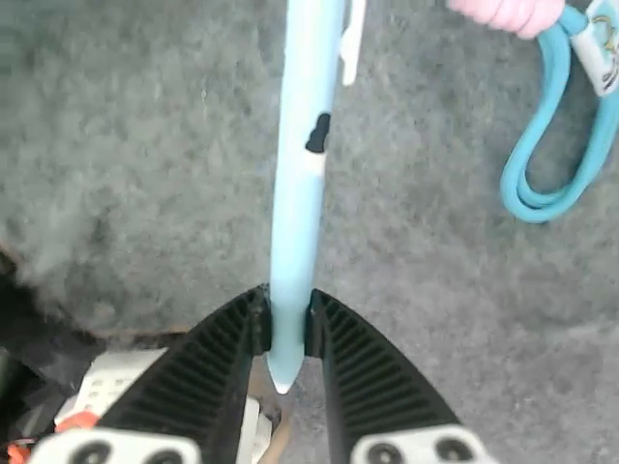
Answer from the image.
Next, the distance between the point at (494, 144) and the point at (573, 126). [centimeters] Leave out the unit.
3

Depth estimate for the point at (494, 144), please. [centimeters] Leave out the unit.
18

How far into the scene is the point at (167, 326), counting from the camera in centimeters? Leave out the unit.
21

